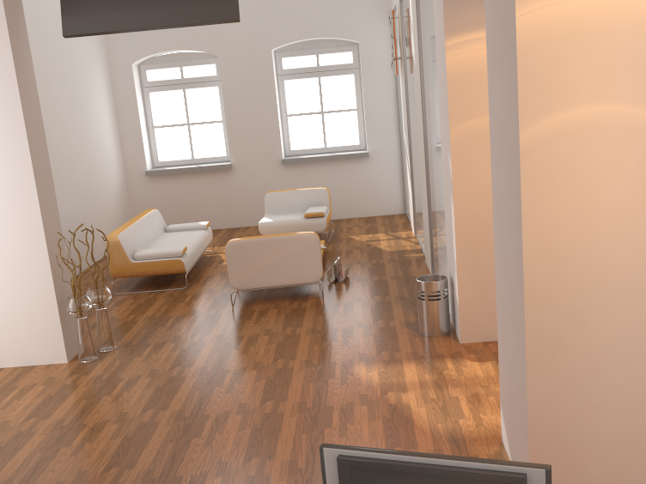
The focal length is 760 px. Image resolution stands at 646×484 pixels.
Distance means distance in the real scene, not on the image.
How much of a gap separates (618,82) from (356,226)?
8.12m

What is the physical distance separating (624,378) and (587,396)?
183 mm

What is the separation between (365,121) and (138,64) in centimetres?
360

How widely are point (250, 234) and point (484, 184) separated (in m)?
6.15

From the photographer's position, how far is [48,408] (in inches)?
207

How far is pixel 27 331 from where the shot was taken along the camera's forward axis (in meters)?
6.16

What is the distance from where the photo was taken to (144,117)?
1200cm

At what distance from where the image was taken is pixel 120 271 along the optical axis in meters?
8.27

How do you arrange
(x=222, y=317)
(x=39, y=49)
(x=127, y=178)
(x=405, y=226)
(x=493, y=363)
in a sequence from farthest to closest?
(x=127, y=178) → (x=405, y=226) → (x=39, y=49) → (x=222, y=317) → (x=493, y=363)

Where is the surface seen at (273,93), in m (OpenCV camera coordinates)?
(-0.74, -2.24, 11.57)

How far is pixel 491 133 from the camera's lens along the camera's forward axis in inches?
149

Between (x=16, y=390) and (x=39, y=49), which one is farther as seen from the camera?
(x=39, y=49)

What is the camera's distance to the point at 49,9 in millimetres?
9482

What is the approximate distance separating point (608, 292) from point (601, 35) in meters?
1.07

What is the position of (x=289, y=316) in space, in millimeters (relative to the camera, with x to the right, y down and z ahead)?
(-309, 678, 6929)

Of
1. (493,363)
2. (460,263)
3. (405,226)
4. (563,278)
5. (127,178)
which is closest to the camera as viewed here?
(563,278)

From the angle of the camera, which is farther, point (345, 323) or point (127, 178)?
point (127, 178)

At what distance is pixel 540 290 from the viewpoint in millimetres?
3276

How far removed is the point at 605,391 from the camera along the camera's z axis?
336cm

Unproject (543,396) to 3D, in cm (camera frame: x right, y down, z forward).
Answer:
(99, 69, 337)

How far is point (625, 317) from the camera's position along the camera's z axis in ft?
10.8

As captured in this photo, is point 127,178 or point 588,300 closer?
point 588,300

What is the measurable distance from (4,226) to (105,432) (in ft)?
6.94
